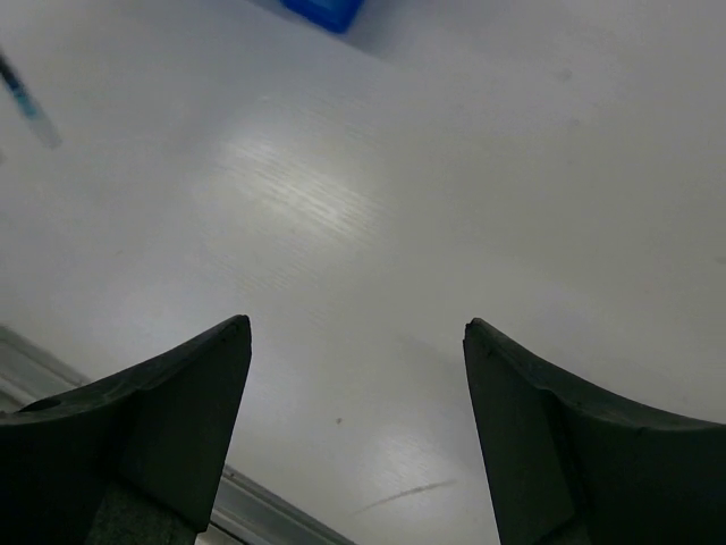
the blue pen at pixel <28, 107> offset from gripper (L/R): 291 millimetres to the left
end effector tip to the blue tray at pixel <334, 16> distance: 271 millimetres
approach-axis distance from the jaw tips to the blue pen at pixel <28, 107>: 265 millimetres
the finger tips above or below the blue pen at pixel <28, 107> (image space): below
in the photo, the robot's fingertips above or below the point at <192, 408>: above
